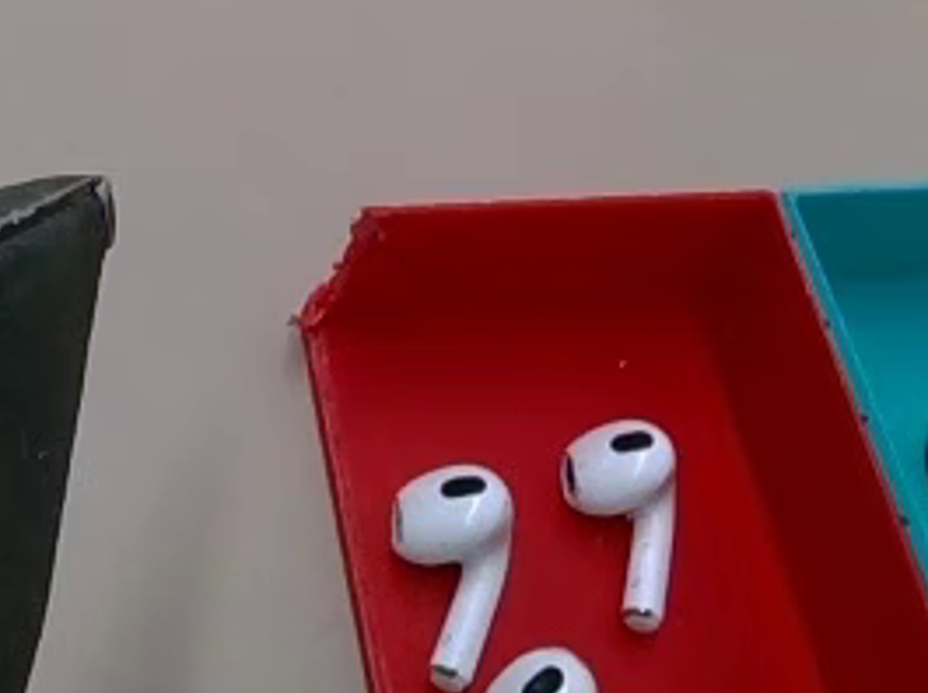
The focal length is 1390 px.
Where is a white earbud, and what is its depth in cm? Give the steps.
Pixel: (449, 516)
Opposite edges: (453, 467), (453, 691)
Apparent size = 691 - 467 = 224 px
True size ≈ 3.0 cm
Distance from the camera = focal length * true size / apparent size = 1390 * 3.0 / 224 = 18.6 cm
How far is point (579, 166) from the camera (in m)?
0.256
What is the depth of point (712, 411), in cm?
22.7
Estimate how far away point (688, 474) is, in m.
0.219
